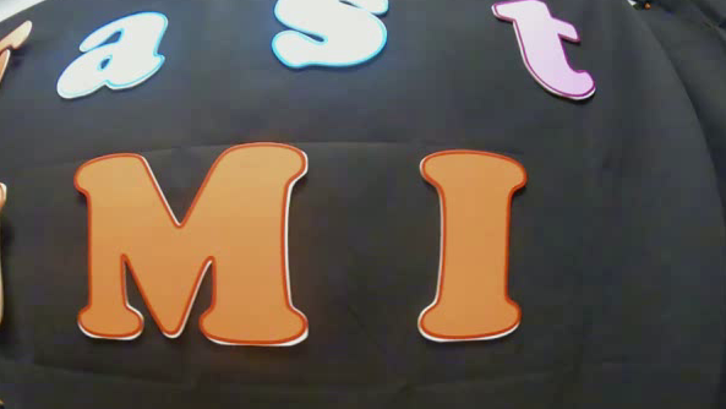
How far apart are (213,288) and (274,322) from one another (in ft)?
0.33

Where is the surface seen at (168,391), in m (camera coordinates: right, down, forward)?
(-0.287, 0.295, 0.478)

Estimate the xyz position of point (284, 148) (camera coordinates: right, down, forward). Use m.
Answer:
(-0.108, -0.095, 0.570)

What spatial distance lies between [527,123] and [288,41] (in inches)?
16.24

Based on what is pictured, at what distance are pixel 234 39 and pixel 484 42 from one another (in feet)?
1.39

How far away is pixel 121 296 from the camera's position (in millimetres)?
499

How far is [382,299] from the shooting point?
542 mm

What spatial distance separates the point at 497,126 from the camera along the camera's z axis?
628 millimetres

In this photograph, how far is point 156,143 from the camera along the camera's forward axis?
55.5 cm

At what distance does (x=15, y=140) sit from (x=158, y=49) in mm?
327

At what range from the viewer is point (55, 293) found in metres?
0.51

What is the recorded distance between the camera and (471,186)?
23.37 inches

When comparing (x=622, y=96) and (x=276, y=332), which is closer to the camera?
(x=276, y=332)

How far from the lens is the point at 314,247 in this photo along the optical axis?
21.44 inches

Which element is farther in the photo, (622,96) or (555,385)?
(622,96)

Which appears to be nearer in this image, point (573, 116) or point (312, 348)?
point (312, 348)

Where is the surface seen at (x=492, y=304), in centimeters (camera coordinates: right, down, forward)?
(19.6, 15.7, 56.1)

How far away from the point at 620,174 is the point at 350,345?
601 millimetres

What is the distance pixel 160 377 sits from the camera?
0.48 meters

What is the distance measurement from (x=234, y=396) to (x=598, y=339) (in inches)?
24.06

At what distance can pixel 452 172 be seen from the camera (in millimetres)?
594
